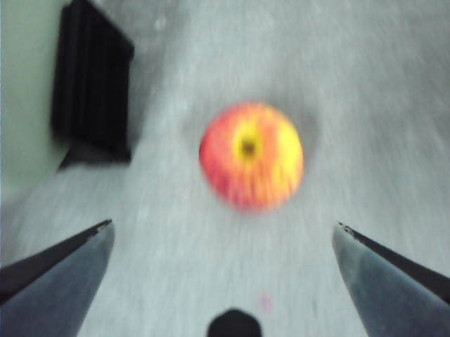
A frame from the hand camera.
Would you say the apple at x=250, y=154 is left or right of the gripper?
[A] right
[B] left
A
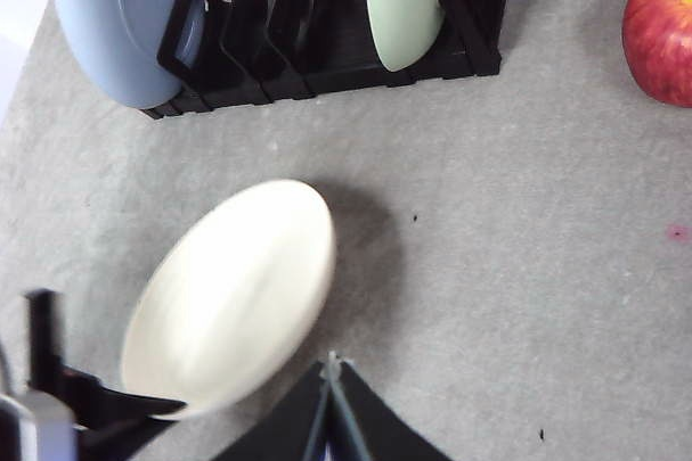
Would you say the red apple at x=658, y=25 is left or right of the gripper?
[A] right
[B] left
A
